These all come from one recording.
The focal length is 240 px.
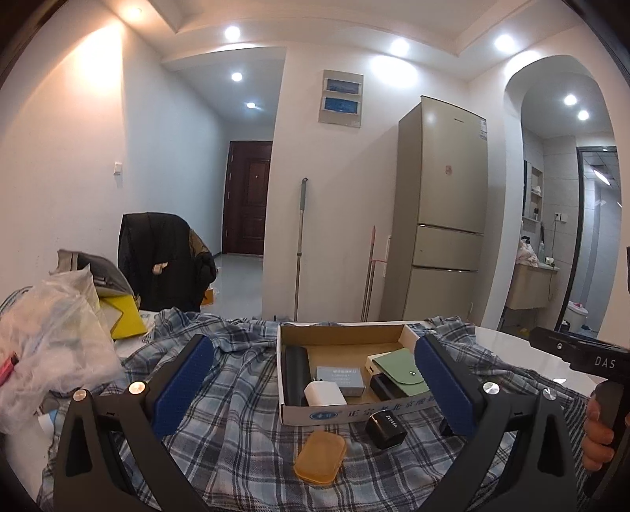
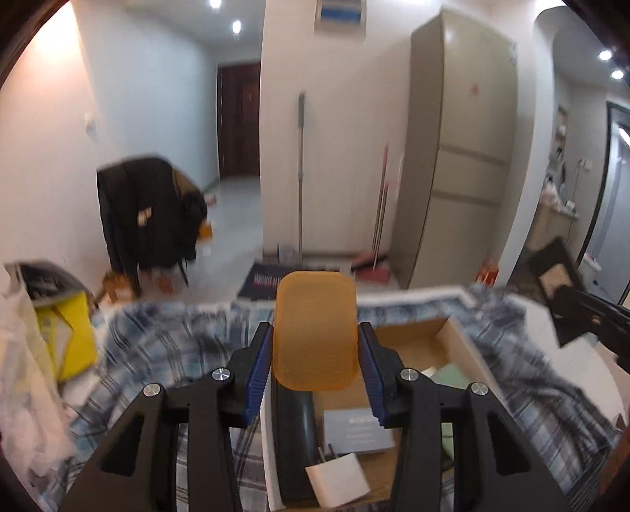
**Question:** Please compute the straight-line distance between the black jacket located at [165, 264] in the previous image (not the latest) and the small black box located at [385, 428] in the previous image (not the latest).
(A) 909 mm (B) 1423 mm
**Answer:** B

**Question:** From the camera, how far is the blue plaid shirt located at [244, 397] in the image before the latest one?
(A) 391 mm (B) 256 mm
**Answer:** B

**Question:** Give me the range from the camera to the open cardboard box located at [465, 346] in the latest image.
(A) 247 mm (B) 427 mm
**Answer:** A

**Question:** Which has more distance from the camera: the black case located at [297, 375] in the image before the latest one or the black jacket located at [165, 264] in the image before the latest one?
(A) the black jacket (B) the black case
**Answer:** A

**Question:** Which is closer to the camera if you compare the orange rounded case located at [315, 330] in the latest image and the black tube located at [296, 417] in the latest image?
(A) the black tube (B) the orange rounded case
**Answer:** B

